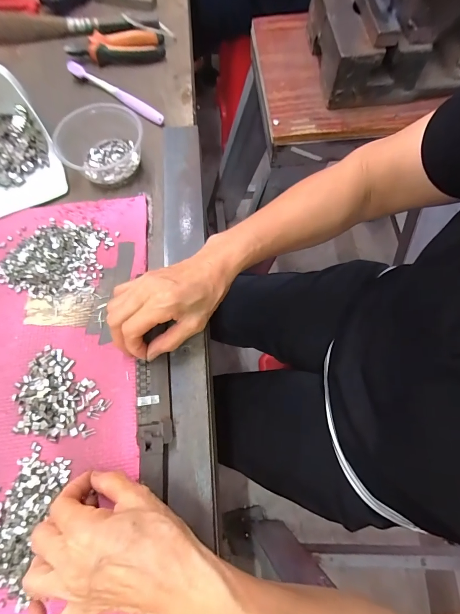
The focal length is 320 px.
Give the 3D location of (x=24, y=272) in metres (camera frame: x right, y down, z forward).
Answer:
(-0.232, -0.039, 0.360)

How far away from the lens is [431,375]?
0.823 feet

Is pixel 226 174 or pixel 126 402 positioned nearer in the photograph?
pixel 126 402

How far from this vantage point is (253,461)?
490 mm

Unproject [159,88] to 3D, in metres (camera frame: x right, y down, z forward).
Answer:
(-0.110, -0.338, 0.493)

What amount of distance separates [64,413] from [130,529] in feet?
0.453

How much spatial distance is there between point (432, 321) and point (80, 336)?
0.337 metres

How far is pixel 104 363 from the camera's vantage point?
33.2cm

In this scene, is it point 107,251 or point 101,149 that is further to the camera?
point 101,149

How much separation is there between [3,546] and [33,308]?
22.1 centimetres

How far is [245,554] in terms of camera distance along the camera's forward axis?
85.5 centimetres

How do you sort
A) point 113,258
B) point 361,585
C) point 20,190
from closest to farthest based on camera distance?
point 113,258
point 20,190
point 361,585

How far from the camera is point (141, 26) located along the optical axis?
0.509m

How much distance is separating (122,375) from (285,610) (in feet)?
0.752

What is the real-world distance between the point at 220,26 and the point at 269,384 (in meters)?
1.159

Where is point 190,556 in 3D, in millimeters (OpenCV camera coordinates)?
(-27, 173, 221)

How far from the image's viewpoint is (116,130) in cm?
42.1

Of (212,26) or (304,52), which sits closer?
(304,52)

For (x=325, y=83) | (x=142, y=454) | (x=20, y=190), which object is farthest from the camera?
(x=325, y=83)

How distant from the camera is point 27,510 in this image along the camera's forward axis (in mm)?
279

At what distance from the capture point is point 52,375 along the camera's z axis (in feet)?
1.061

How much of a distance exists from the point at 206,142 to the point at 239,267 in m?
1.206

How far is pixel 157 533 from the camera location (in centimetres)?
22.4
